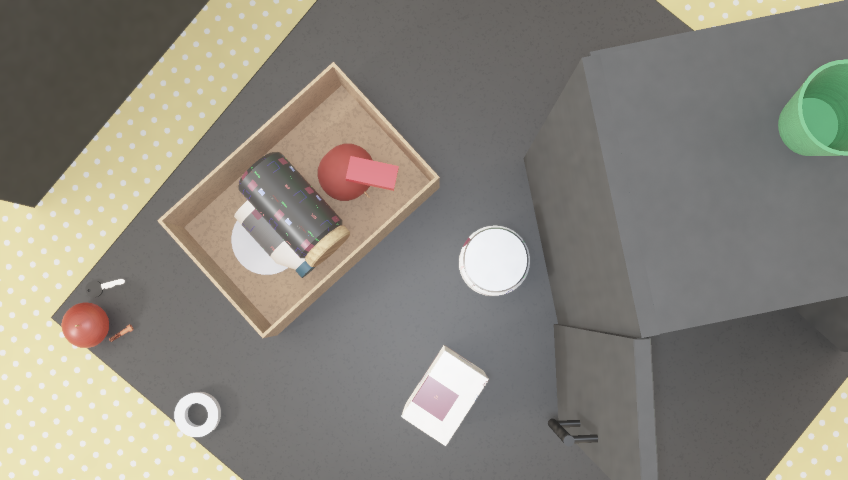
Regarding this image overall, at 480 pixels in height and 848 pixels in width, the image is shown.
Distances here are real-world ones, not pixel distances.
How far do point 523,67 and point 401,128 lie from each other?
188mm

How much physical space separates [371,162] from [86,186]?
3.139ft

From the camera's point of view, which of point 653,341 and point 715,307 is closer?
point 715,307

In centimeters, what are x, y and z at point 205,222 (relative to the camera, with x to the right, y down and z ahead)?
(-30.0, -2.4, 146.0)

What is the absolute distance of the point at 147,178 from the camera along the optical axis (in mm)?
2109

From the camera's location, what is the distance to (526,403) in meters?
1.442

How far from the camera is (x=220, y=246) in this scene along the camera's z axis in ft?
4.783

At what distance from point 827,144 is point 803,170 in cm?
2.8

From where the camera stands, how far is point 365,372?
1.448m

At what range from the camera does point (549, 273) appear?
1428 mm

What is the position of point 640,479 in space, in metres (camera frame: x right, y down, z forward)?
(0.172, 0.190, 0.845)

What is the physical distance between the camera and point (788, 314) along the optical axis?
1444mm

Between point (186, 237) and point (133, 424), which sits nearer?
point (186, 237)

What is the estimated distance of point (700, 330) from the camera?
1.444m

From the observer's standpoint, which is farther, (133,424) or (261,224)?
(133,424)

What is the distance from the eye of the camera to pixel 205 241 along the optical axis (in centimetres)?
145.9

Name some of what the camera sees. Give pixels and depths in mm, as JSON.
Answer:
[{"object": "jar", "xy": [494, 261], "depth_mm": 1345}, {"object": "key", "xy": [99, 287], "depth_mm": 1456}]

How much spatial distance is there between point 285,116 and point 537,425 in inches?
20.97
